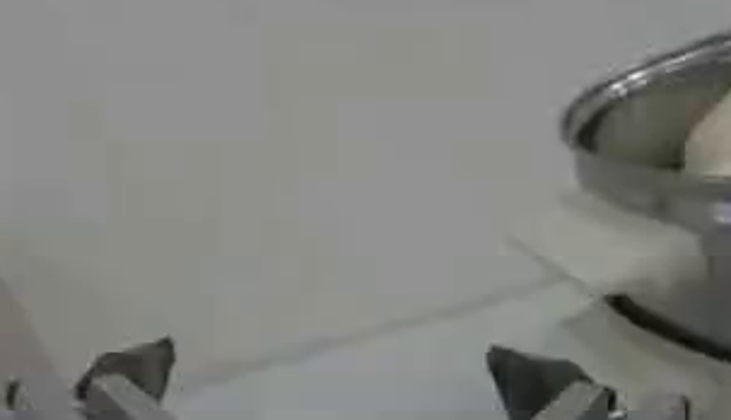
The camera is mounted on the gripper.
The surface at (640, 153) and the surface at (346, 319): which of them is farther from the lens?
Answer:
the surface at (346, 319)
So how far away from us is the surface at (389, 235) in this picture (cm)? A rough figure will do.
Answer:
72 cm
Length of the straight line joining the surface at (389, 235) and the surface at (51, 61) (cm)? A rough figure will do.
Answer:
33 cm
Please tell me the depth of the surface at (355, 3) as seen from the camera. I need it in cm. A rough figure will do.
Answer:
65 cm
